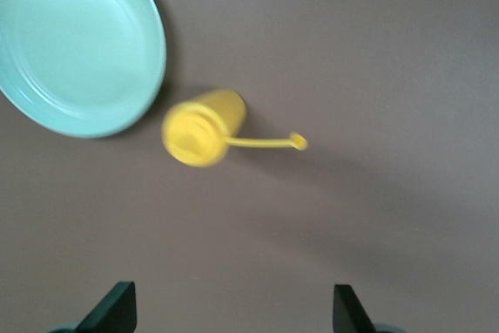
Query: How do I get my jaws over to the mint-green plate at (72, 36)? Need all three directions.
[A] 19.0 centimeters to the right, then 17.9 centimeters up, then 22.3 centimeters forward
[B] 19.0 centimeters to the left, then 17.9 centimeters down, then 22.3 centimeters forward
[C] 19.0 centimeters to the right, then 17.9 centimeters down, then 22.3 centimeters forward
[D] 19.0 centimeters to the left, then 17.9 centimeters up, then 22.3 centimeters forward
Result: D
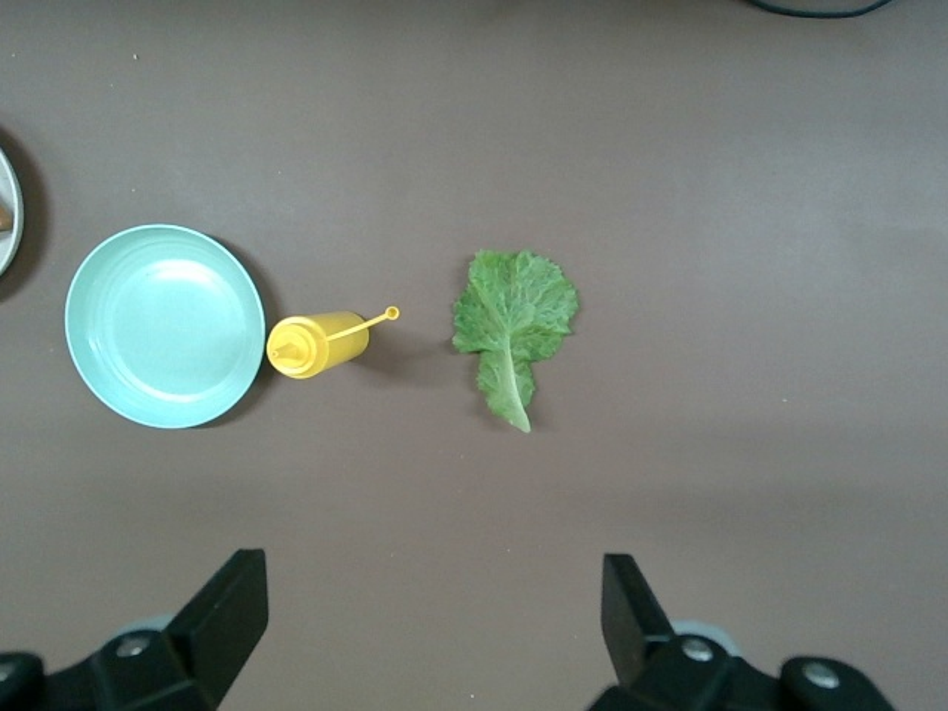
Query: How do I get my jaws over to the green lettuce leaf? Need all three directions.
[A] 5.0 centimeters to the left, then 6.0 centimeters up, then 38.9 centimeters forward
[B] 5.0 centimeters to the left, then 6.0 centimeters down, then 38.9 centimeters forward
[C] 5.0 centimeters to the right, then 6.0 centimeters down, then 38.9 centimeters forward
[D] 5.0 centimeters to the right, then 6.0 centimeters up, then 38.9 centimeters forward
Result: D
